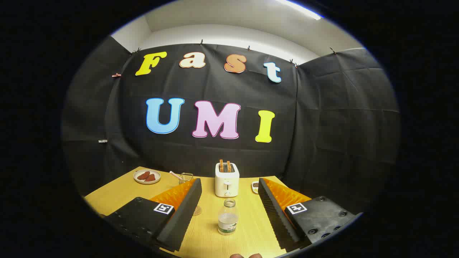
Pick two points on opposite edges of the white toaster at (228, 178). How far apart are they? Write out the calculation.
True span ≈ 11.8 cm
Edges: (214, 178), (239, 178)
Span in the image = 239 − 214 = 25 px
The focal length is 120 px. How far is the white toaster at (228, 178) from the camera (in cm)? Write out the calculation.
Depth = focal length × true span ÷ span in the image = 120 × 11.8 ÷ 25 = 56.6 cm
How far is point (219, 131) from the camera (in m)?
0.843
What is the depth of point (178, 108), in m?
0.782
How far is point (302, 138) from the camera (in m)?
0.941
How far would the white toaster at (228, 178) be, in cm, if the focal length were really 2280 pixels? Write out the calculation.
Depth = focal length × true span ÷ span in the image = 2280 × 11.8 ÷ 25 = 1076.2 cm
